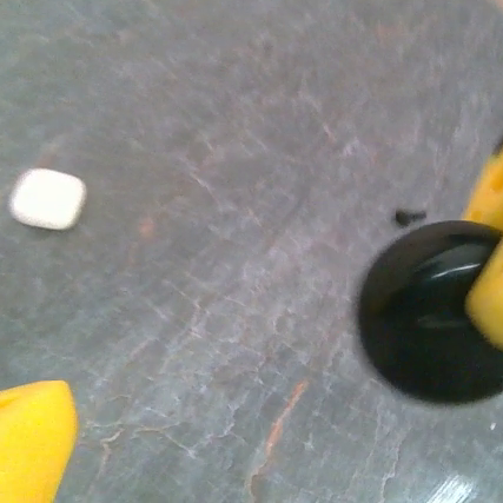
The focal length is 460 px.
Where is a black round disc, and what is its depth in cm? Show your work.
Location: (423, 343)
Edge pixels: (414, 231), (465, 402)
Span in pixels = sqrt((465 - 414)**2 + (402 - 231)**2) = 178 px
Real span ~ 4.5 cm
Depth = focal length * real span / span in pixels = 460 * 4.5 / 178 = 11.6 cm
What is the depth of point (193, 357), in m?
0.325
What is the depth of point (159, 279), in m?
0.344
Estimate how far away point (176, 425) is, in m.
0.302
